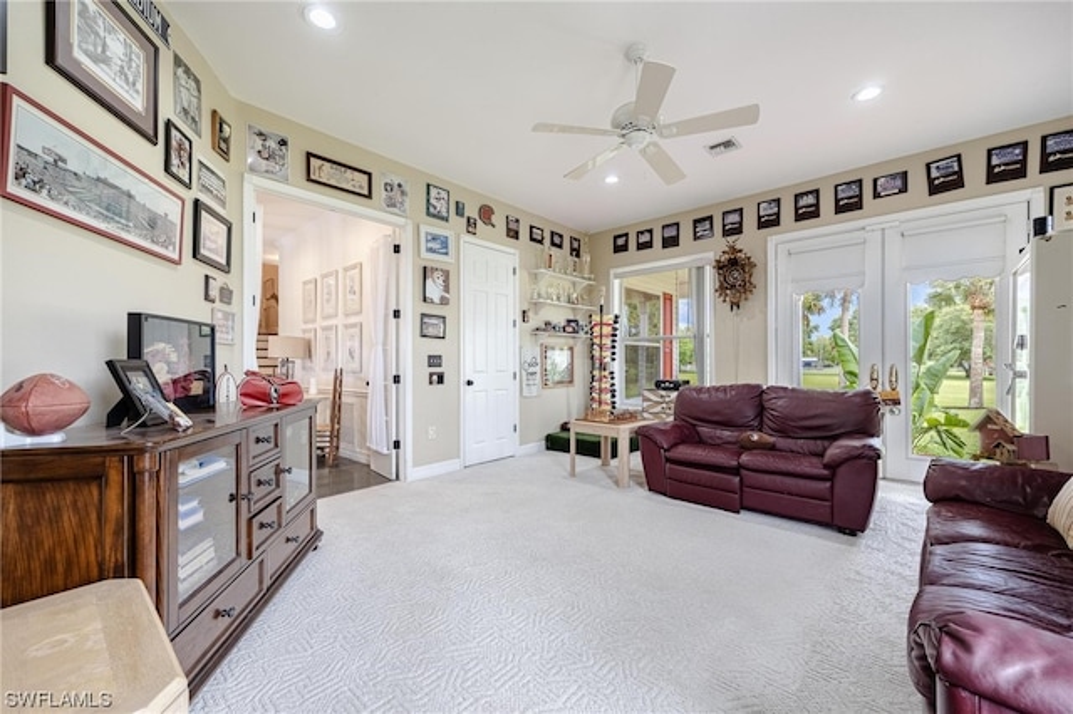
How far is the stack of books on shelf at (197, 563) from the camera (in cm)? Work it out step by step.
Edges: (212, 538), (182, 597)
Actual span ≈ 23.4 cm
Apparent span = √((212 - 182)² + (597 - 538)²) = 66 px
Focal length ≈ 450 px
Depth = focal length · actual span / apparent span = 450 · 23.4 / 66 = 159.5 cm
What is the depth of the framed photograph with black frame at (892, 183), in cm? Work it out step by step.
Edges: (872, 189), (907, 181)
Actual span ≈ 33.5 cm
Apparent span = √((907 - 872)² + (189 - 181)²) = 36 px
Depth = focal length · actual span / apparent span = 450 · 33.5 / 36 = 418.8 cm
